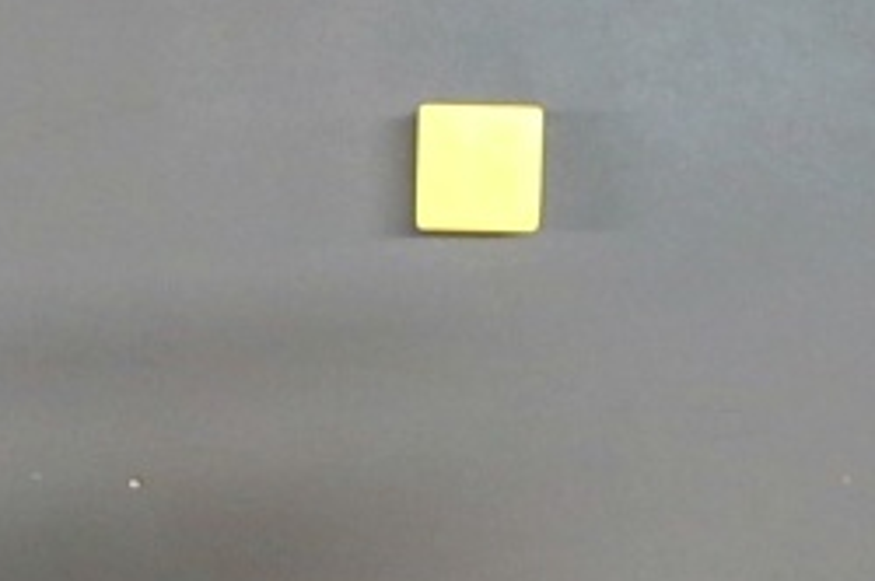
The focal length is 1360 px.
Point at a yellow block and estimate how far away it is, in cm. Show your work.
Pixel: (474, 145)
Endpoints: (479, 106), (479, 232)
Apparent size = 232 - 106 = 126 px
True size ~ 4.9 cm
Depth = focal length * true size / apparent size = 1360 * 4.9 / 126 = 52.9 cm
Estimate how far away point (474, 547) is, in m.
0.60
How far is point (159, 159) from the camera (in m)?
0.59
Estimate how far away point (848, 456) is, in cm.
58.5
